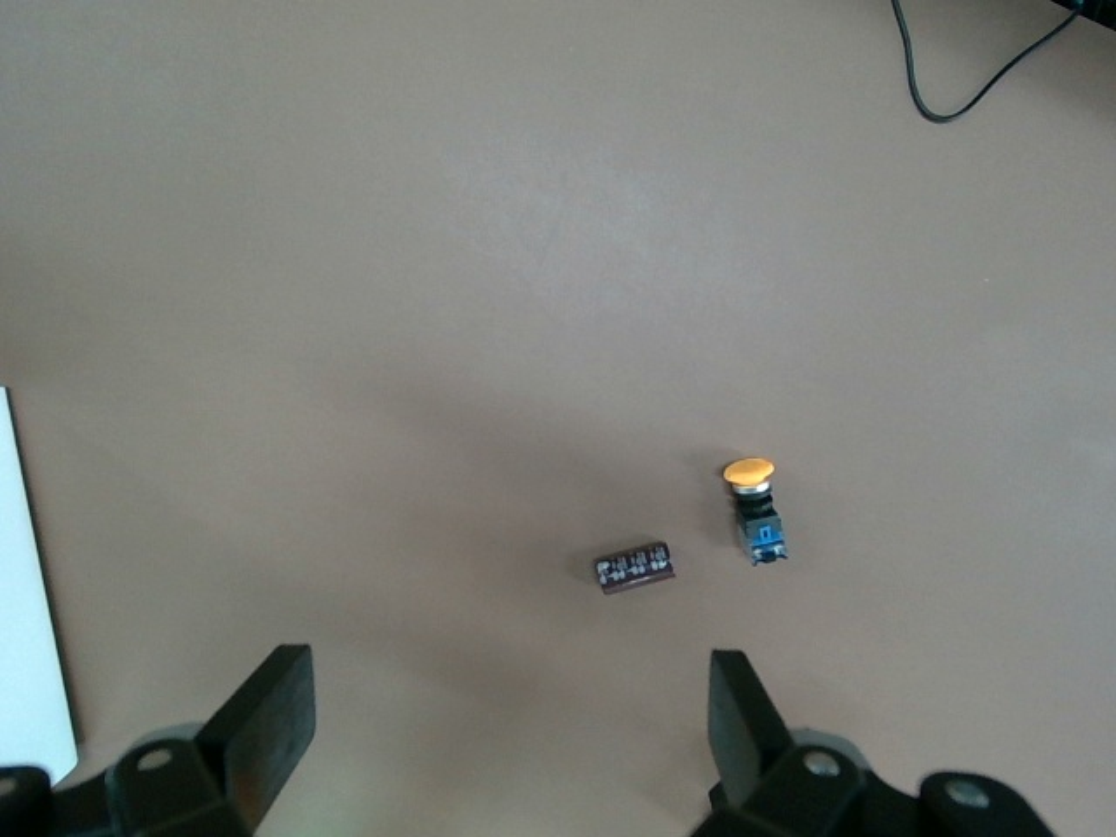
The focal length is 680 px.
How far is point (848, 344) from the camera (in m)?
0.543
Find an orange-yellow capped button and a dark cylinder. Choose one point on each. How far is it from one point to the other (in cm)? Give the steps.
Orange-yellow capped button: at (754, 508), depth ≈ 53.6 cm
Dark cylinder: at (633, 565), depth ≈ 55.1 cm
Difference across the image ≈ 10.6 cm
Depth difference = 55.1 − 53.6 = 1.5 cm
Total distance = √(difference across the image² + depth difference²) = √(10.6² + 1.5²) = 10.7 cm
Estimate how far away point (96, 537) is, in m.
0.589
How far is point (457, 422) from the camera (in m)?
0.563
